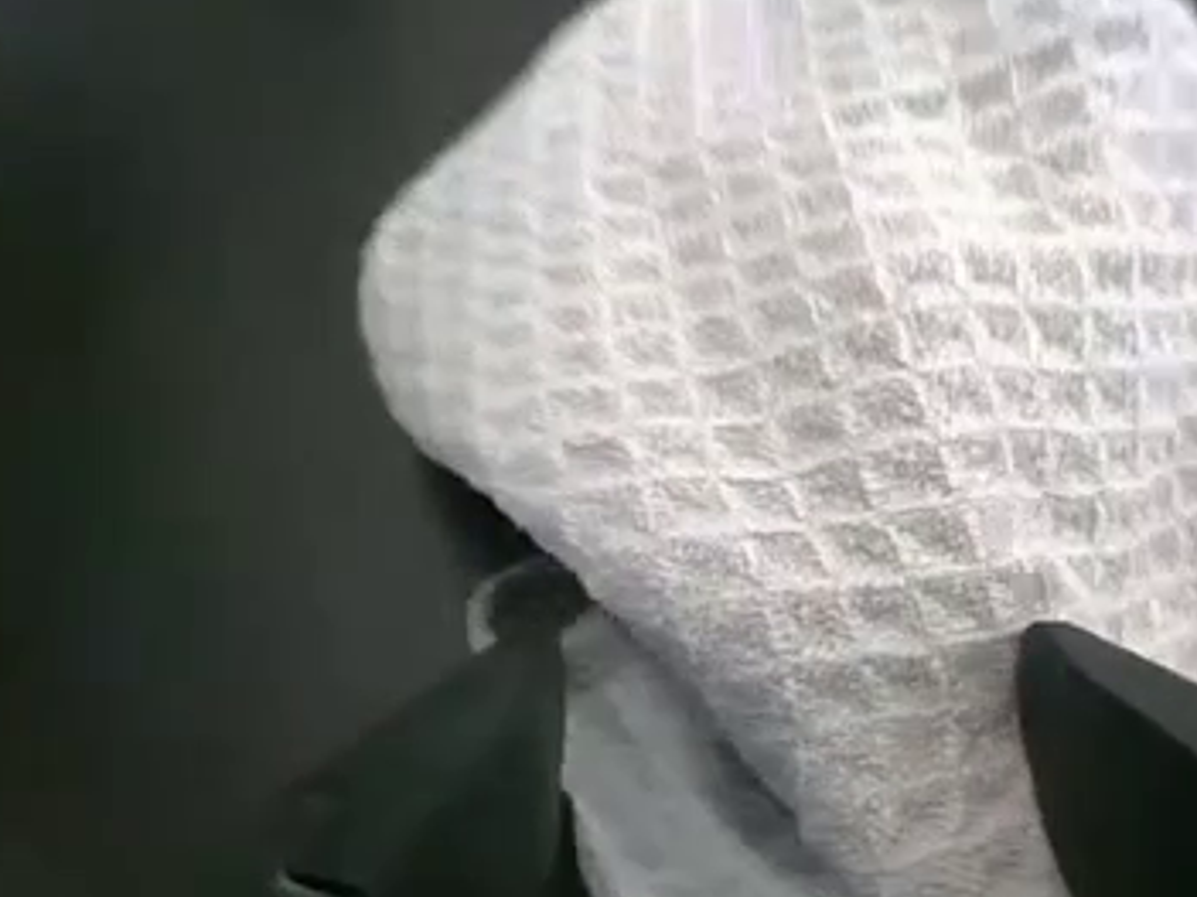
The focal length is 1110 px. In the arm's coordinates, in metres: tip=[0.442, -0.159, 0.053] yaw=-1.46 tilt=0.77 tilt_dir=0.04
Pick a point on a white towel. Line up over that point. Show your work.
White towel: pixel (721, 786)
Spot straight below the gripper: (795, 680)
Offset right in the picture: about -0.006 m
Offset up in the picture: about -0.007 m
Picture right, in the arm's axes = (cos(yaw), sin(yaw)) = (cos(-1.46), sin(-1.46)) = (0.111, -0.994)
Picture up, in the arm's axes = (-sin(yaw), cos(yaw)) = (0.994, 0.111)
Move = offset right * picture right + offset up * picture up = -0.006 * (0.111, -0.994) + (-0.007) * (0.994, 0.111) = (-0.008, 0.005) m
Goal = tip + move = (0.442, -0.159) + (-0.008, 0.005) = (0.434, -0.154) m
Length of the move = sqrt((-0.008)^2 + 0.005^2) = 0.009 m
Lined up before moving (within 0.02 m)? 0.009 < 0.02, so yes
